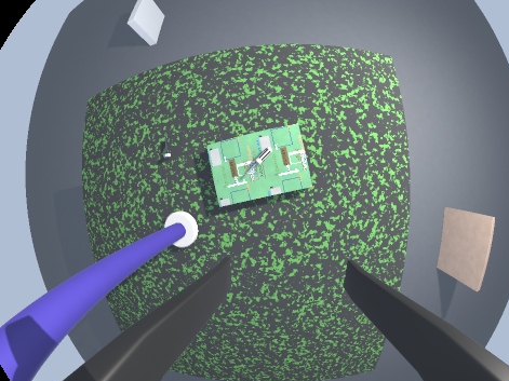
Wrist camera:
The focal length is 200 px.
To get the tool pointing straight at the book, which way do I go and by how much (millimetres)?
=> left by 37mm, up by 83mm
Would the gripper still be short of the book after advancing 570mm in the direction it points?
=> no
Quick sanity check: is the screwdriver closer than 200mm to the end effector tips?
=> no
